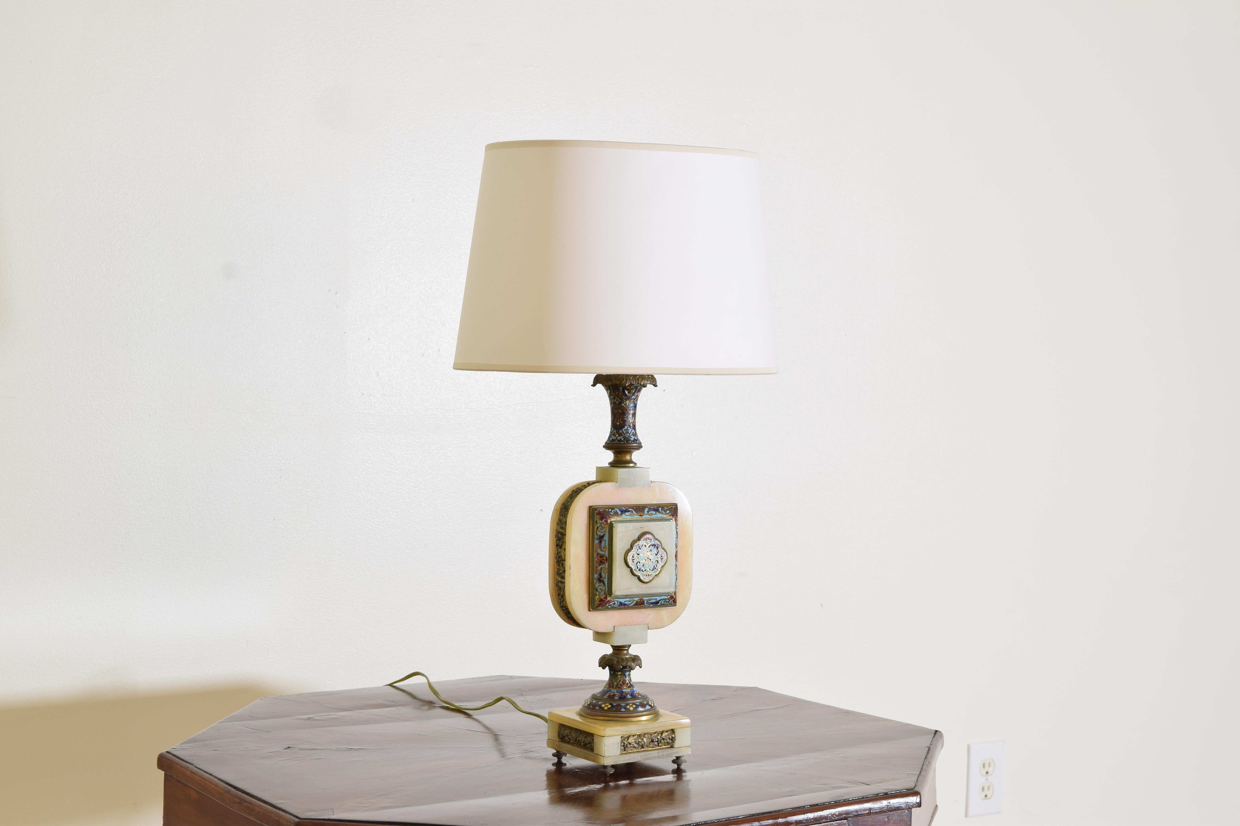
1. How far apart are the electrical cord near (465, 707) and the pale onyx inset square near (621, 547) in real space, point to point?
about 0.40 metres
2. Which of the outlet cover plate and point (300, 177) is at the greater distance from the camera?
the outlet cover plate
3. Given 5 metres, is the pale onyx inset square nearer the camera than that?
yes
4. how far the table lamp near (618, 323) from the square enamel plaque near (632, 556)
about 0.27 metres
5. Depth to the table lamp, please.
about 2.06 metres
6. I'd like the distance from the camera to the square enamel plaque.
about 2.15 metres
